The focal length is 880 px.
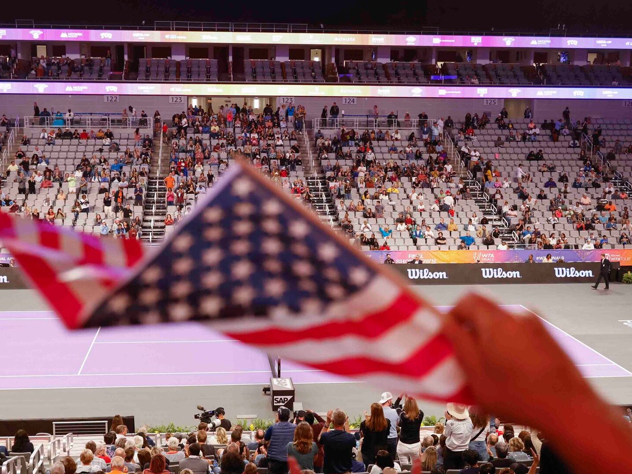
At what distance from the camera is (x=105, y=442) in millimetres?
16680

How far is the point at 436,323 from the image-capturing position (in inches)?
71.7

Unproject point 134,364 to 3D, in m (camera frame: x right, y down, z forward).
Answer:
(-5.19, 3.63, 24.76)

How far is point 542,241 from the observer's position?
39.6 meters

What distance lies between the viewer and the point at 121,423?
1661 cm

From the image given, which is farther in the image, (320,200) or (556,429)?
(320,200)

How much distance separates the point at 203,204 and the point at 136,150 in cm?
4561

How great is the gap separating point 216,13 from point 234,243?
2106 inches

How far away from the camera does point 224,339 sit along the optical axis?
97.7 feet

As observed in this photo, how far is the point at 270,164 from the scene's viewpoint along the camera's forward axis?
148ft

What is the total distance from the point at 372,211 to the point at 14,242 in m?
39.2

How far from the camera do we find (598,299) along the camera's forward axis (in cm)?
3421

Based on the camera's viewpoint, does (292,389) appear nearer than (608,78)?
Yes

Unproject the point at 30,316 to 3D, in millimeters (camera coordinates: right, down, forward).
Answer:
(-9981, 2791, 30299)

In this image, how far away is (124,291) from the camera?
195cm

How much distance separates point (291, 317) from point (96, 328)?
0.44 metres

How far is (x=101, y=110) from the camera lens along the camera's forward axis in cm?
5094

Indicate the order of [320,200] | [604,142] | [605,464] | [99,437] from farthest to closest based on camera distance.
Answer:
[604,142]
[320,200]
[99,437]
[605,464]

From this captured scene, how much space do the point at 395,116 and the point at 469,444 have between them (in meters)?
38.6

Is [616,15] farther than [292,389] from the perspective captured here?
Yes

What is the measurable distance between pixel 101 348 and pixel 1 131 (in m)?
25.0

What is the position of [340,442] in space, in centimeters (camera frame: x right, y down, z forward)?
(35, 298, 1265)

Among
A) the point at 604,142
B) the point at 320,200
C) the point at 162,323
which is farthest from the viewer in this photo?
the point at 604,142
